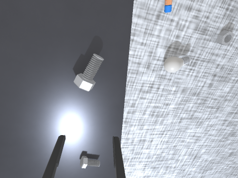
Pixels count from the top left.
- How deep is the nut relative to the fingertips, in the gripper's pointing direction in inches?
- 6.4 inches.
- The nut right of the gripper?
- Yep.
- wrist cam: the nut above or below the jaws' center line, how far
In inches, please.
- Up: 1.7 inches.
